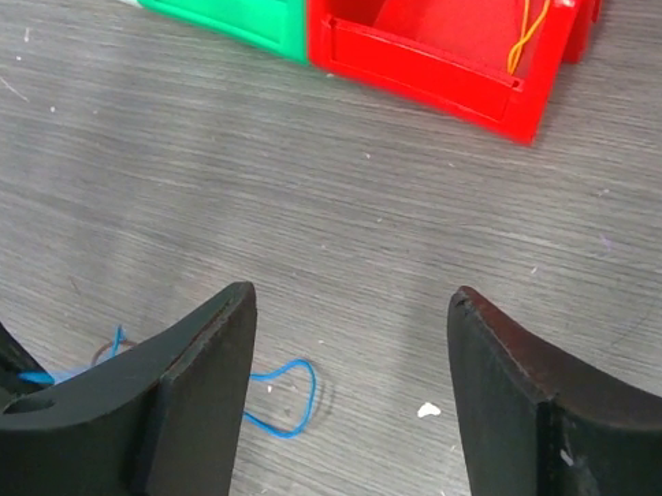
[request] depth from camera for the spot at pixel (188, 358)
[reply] 96 millimetres.
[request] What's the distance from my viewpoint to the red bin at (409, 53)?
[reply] 263 millimetres.
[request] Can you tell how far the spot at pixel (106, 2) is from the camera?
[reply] 396 millimetres.
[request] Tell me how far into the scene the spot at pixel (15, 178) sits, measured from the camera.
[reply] 399 millimetres.
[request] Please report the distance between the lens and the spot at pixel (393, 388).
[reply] 288 millimetres.
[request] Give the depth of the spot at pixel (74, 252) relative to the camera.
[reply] 371 millimetres.
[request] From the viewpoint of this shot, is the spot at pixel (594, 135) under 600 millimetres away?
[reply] Yes.
